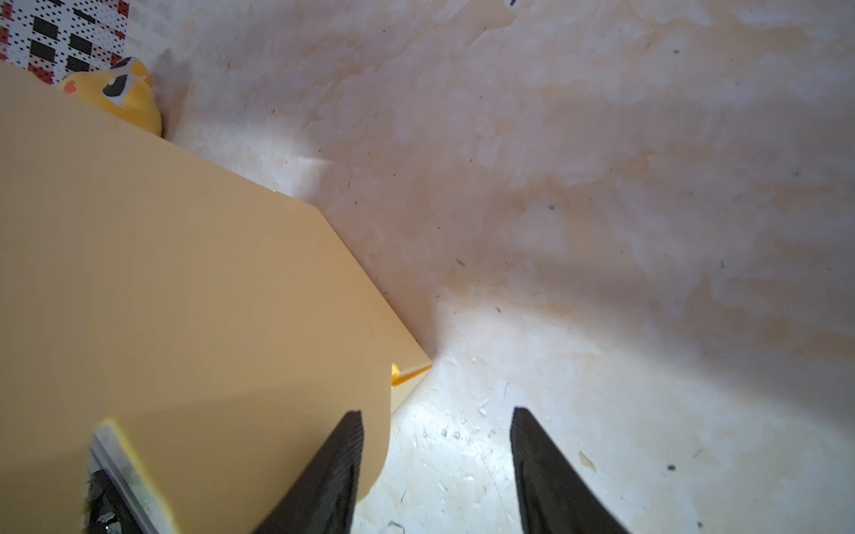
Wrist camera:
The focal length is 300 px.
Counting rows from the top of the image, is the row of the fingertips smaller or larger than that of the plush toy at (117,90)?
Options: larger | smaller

larger

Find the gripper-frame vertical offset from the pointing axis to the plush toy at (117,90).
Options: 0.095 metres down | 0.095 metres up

0.095 metres up

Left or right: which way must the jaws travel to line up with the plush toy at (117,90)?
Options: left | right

left

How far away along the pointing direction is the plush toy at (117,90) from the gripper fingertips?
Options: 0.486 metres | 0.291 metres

0.291 metres

